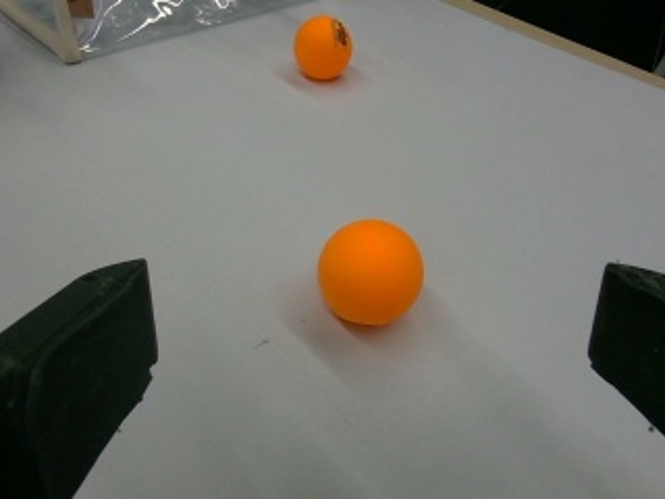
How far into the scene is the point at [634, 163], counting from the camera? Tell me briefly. Approximately 0.281 meters.
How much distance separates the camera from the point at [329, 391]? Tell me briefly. 0.161 meters or so.
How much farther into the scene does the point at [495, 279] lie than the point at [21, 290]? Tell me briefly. The gap is 0.027 meters.
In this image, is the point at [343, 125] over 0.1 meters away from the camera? yes
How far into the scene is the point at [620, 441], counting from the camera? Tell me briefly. Its depth is about 0.157 meters.
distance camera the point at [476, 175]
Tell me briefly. That's 0.256 meters.
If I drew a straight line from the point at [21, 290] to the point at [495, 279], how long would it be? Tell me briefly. roughly 0.198 meters
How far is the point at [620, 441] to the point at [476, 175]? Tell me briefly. roughly 0.149 meters
